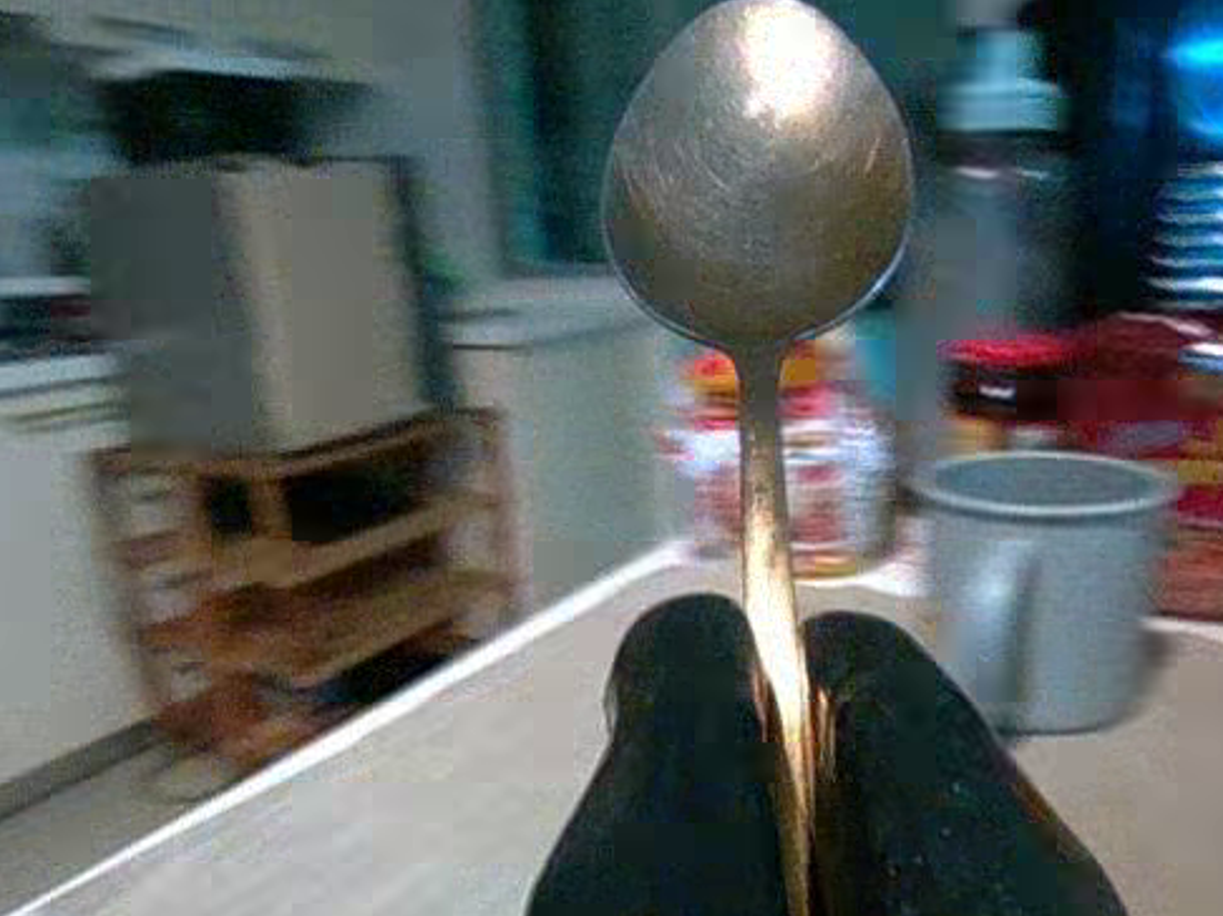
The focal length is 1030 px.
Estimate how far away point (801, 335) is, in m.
0.13
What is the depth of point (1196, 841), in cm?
27.7
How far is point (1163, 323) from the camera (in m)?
0.41
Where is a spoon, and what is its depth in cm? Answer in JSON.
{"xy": [756, 167], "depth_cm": 12.6}
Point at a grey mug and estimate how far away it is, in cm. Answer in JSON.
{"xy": [1043, 585], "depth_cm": 31.8}
